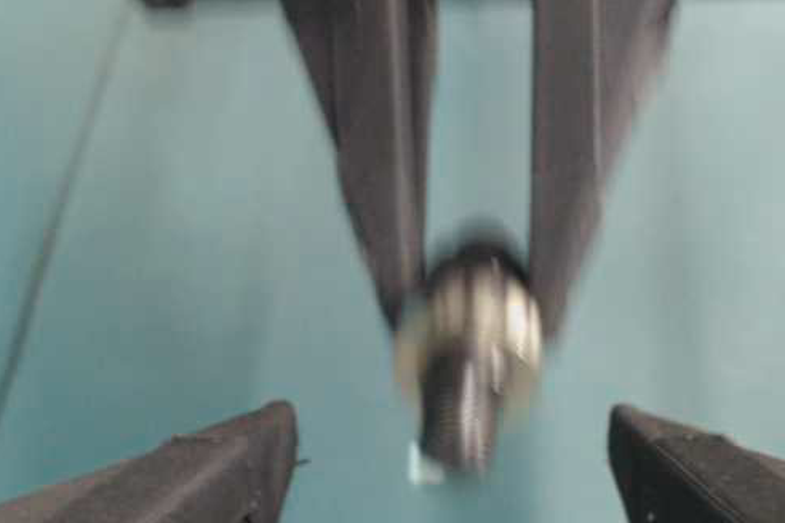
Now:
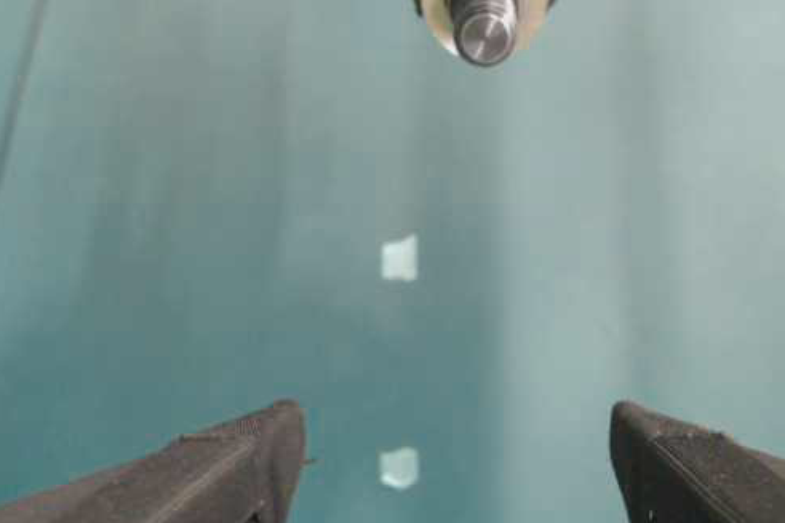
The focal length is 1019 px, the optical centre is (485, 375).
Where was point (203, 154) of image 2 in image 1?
[224, 346]
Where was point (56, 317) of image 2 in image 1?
out of view
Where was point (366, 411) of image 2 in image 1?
out of view
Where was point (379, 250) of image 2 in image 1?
[408, 455]
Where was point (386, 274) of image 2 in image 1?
[414, 482]
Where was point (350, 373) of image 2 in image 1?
out of view
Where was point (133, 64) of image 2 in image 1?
[154, 247]
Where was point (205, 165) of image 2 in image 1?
[225, 359]
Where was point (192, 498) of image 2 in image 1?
on the gripper
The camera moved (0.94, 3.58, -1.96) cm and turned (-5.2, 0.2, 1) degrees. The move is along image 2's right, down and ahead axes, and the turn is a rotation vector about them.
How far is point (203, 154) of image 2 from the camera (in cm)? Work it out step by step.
Same point in image 1: (224, 346)
Lens distortion: small
Without the rotation = (224, 346) rotated by (5.2, -0.2, -1) degrees = (217, 258)
Parallax in y = 258 − 154 = 104 px
Pixels from centre = 258 − 375 = -117 px
Depth = (focal length × move down − pixels from centre × move ahead) / parallax = (1019 × 3.58 − (-117) × (-1.96)) / 104 = (3648.02 − 229.32) / 104 = 3418.7 / 104 = 32.9 cm
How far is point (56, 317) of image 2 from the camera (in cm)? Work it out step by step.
Same point in image 1: out of view, so can't triangulate
Depth by eye ≈ 30.0 cm
